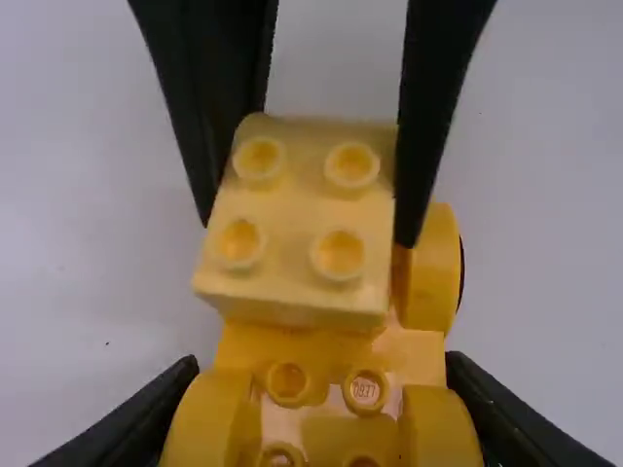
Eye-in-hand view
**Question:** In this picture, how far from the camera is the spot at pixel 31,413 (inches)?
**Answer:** ~3.9 in

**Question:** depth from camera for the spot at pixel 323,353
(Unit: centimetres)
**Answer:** ~8.1 cm

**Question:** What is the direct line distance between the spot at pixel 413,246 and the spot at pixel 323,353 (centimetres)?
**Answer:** ~3.0 cm

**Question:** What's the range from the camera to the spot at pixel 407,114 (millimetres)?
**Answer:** ~62 mm

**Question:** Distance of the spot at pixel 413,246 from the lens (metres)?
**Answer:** ~0.081 m

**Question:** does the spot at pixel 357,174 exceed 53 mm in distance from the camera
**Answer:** yes

